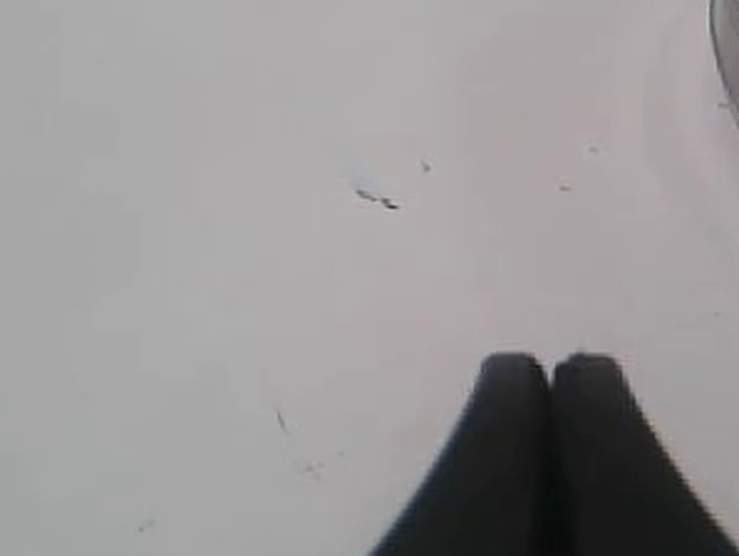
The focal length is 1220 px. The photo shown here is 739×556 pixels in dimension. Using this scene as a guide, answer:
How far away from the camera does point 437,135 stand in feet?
1.11

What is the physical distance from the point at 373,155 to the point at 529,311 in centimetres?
7.2

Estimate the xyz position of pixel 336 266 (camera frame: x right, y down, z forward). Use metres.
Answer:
(-0.008, -0.003, 0.314)

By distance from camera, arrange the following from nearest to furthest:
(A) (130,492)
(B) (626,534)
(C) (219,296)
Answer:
(B) (626,534) < (A) (130,492) < (C) (219,296)

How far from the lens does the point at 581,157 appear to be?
32.6 cm

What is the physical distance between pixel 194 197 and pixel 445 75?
3.16 inches

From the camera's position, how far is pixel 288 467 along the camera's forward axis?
27.7 cm

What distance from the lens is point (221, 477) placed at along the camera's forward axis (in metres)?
0.28

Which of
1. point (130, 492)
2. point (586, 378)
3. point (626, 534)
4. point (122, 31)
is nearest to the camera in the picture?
point (626, 534)

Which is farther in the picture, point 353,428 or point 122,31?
point 122,31

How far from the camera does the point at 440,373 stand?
28.7 centimetres

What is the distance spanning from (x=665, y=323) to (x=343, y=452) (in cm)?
7.9

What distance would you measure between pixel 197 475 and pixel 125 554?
0.02m

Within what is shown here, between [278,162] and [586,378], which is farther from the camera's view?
[278,162]

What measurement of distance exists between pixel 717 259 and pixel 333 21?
0.15 meters

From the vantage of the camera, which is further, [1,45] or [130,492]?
[1,45]

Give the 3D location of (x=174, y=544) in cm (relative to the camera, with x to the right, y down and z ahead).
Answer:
(-3.9, 5.4, 27.0)

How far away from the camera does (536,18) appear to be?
0.37 meters

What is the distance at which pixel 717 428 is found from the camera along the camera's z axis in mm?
265

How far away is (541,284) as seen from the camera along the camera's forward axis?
299 millimetres

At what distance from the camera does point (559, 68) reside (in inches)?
13.85

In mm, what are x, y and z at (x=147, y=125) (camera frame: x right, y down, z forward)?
(-64, -44, 361)

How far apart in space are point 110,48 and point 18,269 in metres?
0.09
